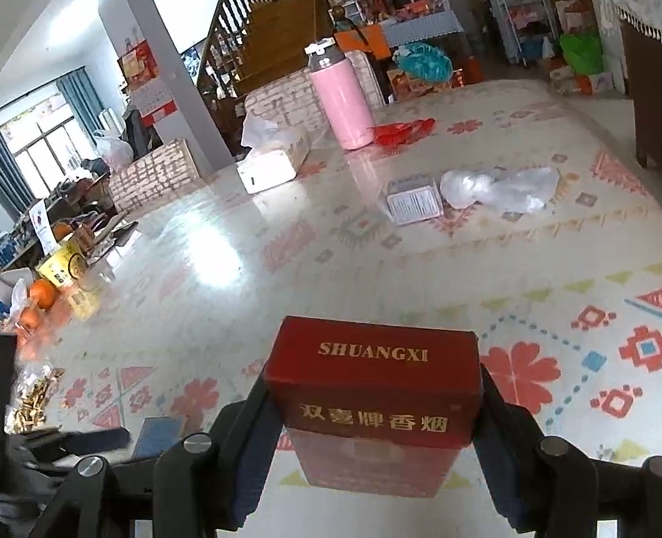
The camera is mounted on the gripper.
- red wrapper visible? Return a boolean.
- True
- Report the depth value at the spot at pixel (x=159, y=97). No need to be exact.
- 2646 mm.
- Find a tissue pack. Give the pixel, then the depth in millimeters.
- (x=274, y=160), 584 mm
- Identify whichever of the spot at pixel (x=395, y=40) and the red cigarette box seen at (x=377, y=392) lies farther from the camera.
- the spot at pixel (x=395, y=40)
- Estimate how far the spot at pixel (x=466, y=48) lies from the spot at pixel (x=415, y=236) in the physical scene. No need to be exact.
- It comes to 3209 mm.
